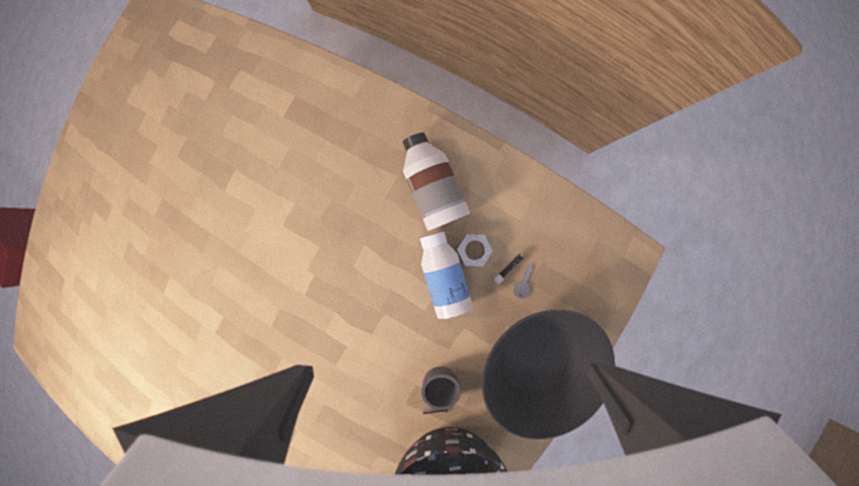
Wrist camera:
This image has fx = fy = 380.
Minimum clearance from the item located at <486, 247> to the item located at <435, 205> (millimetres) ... 22 millimeters
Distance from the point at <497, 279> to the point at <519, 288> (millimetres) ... 35 millimeters
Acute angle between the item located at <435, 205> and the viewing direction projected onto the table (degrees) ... 21 deg
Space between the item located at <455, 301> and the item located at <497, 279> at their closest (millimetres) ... 35 millimeters
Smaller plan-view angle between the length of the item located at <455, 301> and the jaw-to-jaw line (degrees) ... 73 deg
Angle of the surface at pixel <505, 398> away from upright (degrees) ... 33 deg
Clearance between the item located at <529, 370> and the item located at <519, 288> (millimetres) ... 33 millimeters
